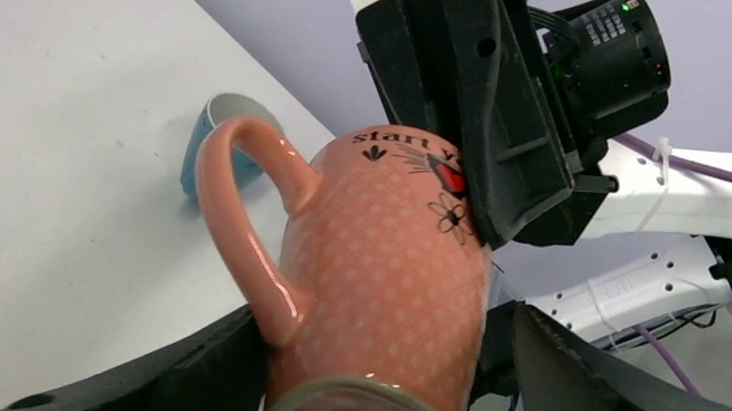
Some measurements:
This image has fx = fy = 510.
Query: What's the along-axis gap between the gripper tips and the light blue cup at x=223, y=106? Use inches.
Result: 13.5 inches
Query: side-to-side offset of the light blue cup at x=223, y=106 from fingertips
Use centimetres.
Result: 18.5 centimetres left
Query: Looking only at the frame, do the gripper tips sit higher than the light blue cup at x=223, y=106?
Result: no
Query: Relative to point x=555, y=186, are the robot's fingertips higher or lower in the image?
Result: lower
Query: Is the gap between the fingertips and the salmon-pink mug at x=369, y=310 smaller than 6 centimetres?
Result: yes
